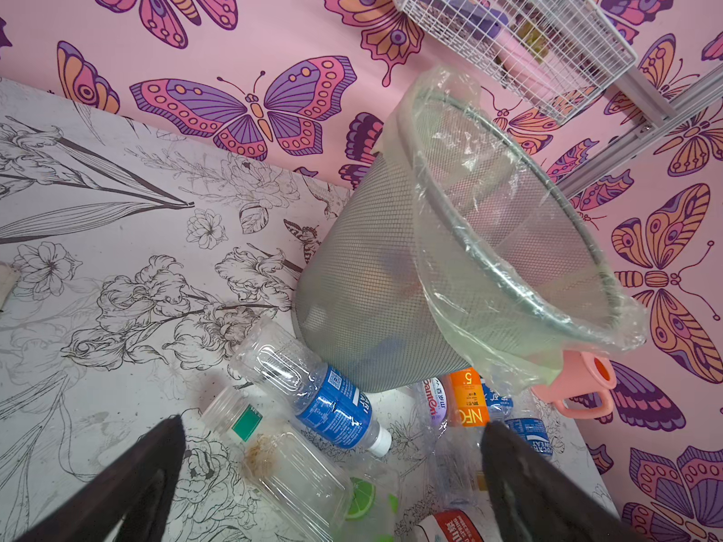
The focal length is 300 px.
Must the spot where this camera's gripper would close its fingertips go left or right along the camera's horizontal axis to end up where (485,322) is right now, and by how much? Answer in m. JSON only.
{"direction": "right", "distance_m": 0.097}

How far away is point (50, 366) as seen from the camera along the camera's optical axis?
0.841ft

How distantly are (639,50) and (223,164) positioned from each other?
733 millimetres

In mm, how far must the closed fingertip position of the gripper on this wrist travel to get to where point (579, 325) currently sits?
192

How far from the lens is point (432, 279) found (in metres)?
0.23

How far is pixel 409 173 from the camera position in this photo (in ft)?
0.71

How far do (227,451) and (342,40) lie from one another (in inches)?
20.33

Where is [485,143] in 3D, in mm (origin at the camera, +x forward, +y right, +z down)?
(384, 148, -146)

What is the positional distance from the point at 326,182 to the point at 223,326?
0.36 metres

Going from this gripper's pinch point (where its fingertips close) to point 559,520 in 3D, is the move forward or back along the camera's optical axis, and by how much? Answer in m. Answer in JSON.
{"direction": "back", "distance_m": 0.025}

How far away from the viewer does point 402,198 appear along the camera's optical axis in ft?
0.73

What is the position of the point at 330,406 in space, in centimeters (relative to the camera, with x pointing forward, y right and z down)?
(33.4, -3.6, 13.8)

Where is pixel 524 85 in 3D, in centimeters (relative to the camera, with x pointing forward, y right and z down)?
(35.0, 17.8, -19.2)

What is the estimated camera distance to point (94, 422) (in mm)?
258

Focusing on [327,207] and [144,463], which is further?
[327,207]

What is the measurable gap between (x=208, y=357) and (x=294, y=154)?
38.0 centimetres

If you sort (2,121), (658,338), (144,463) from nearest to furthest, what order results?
1. (144,463)
2. (2,121)
3. (658,338)

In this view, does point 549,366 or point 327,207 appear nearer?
point 549,366

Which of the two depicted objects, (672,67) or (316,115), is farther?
(672,67)

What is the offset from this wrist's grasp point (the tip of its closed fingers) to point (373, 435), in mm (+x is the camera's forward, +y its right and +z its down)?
(265, 20, 131)

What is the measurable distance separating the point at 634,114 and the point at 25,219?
1023 mm

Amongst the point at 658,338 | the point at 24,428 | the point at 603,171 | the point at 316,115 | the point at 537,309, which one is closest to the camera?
the point at 537,309

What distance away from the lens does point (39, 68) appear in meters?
0.37

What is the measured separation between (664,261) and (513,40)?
1.927 ft

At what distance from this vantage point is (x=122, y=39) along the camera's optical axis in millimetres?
366

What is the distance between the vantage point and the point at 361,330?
0.32 metres

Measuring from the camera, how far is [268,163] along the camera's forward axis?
22.17 inches
